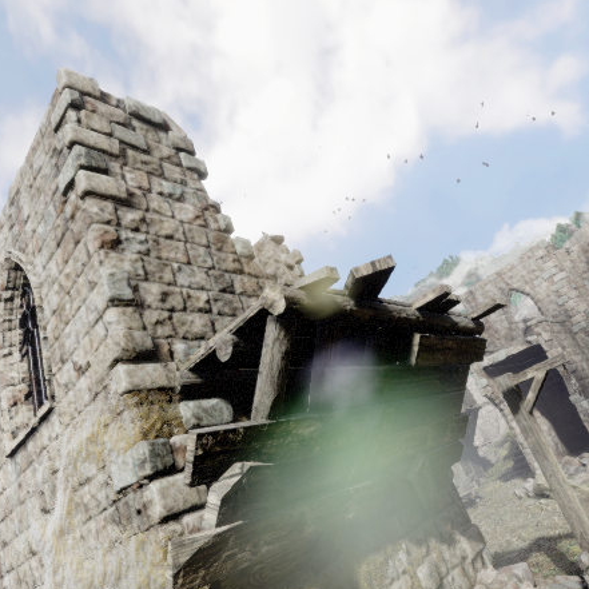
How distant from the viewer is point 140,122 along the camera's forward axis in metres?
7.60

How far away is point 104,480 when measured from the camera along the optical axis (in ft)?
16.0

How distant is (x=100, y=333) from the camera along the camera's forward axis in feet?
17.4

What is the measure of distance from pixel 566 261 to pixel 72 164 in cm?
2449

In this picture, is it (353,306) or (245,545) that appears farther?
(353,306)

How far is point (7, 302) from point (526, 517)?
56.5 ft

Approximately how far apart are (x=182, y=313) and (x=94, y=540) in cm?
283

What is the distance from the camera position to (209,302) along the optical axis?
6260 millimetres

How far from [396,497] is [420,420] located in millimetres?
1237

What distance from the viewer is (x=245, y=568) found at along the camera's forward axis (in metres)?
4.11

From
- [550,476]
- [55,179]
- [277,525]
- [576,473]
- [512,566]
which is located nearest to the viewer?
[277,525]

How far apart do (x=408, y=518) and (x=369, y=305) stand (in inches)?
151

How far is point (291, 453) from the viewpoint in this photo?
14.3 ft

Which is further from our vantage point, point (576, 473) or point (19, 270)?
point (576, 473)

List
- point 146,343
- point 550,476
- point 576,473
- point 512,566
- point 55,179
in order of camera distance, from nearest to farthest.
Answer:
point 146,343, point 55,179, point 550,476, point 512,566, point 576,473

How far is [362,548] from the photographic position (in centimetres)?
549

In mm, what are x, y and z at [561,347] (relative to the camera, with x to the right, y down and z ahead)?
(12822, 2591, 19214)

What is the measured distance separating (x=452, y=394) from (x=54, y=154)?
742 cm

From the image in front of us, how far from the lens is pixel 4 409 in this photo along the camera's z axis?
7523 mm

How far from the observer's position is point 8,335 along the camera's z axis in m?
8.04

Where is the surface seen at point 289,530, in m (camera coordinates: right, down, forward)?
(-0.05, 2.57, 4.45)

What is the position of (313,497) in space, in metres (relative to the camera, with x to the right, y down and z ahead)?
(0.23, 2.36, 4.77)

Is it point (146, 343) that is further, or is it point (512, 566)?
point (512, 566)
